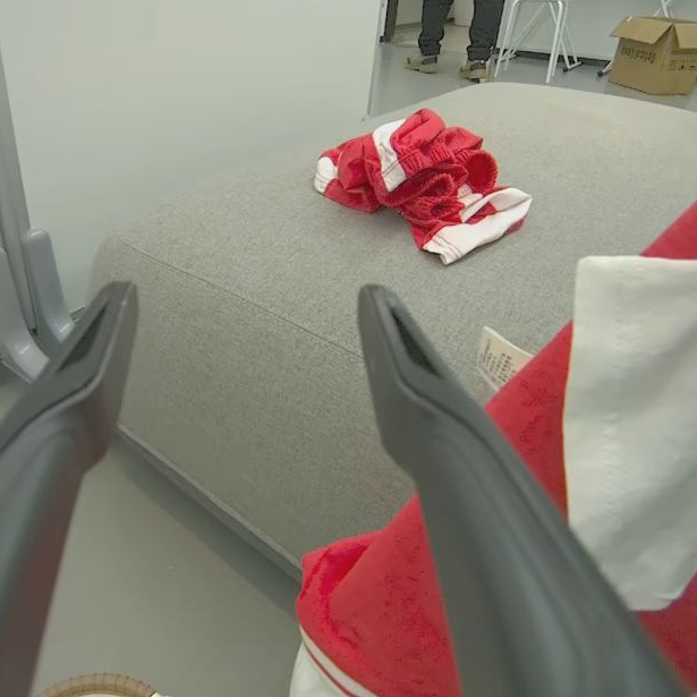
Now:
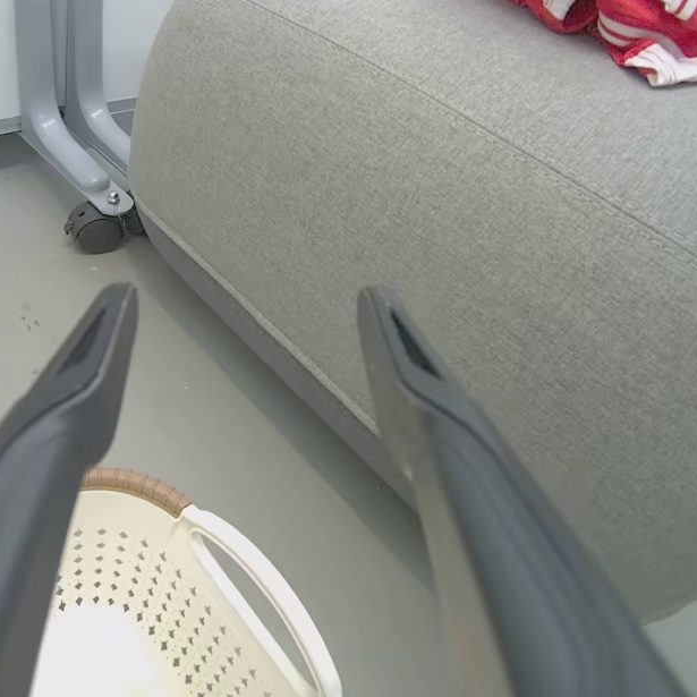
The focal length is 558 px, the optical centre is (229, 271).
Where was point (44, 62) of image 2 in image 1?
[11, 302]
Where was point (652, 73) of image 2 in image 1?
[439, 255]
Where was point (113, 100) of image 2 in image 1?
[74, 311]
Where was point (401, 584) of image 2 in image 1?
out of view
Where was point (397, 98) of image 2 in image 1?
[255, 320]
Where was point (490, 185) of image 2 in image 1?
[329, 380]
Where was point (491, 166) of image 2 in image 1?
[327, 365]
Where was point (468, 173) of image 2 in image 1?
[314, 373]
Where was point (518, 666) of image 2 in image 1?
on the gripper
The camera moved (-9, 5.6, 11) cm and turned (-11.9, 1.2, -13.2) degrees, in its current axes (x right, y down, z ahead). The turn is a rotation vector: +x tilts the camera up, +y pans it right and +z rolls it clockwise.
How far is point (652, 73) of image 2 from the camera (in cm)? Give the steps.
Match in image 1: (439, 255)
Lens distortion: too large to triangulate
Estimated depth ≈ 33.6 cm
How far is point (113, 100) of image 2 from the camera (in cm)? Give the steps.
Match in image 1: (74, 311)
Lens distortion: small
With the camera's turn undone = (74, 311) rotated by (11.9, -1.2, 13.2) degrees = (68, 157)
Disparity in y = 157 − 100 = 57 px
Pixels from centre = 157 − 271 = -114 px
Depth = (focal length × move down − pixels from centre × move ahead) / disparity = (558 × 5.6 − (-114) × 11) / 57 = (3124.8 − (-1254)) / 57 = 4378.8 / 57 = 76.8 cm
